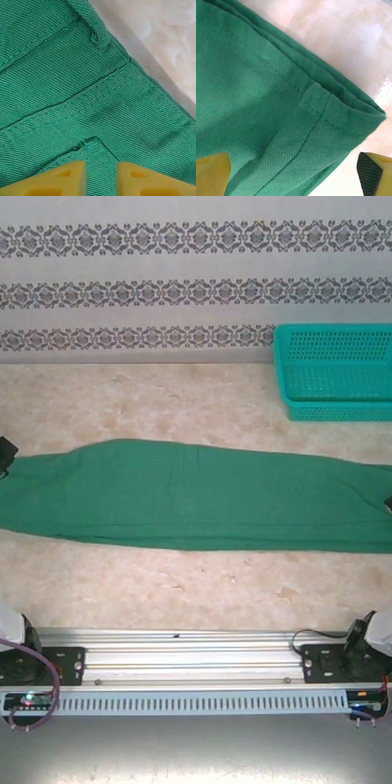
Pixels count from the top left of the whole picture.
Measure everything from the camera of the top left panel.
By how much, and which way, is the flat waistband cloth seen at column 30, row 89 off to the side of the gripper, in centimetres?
I'd say 4.5 centimetres left.

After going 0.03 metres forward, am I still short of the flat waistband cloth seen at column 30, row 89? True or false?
True

